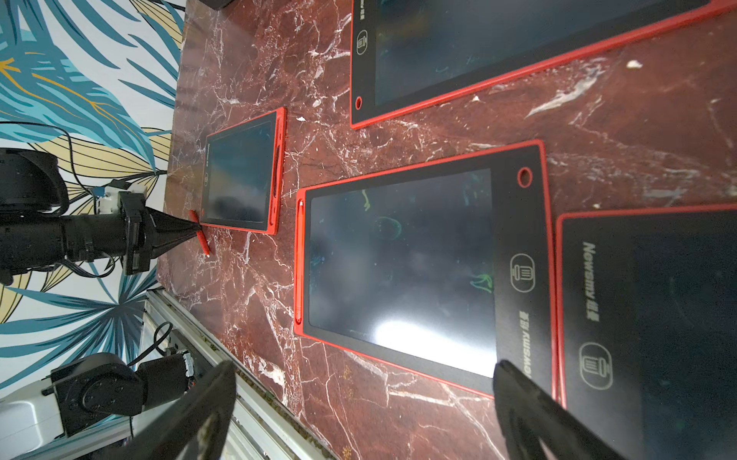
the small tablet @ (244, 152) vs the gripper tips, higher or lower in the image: higher
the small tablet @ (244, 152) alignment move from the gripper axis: 0.167 m left; 0.014 m up
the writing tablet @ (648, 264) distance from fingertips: 0.140 m
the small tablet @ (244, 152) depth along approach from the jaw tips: 0.301 m
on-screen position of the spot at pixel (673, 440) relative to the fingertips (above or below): below
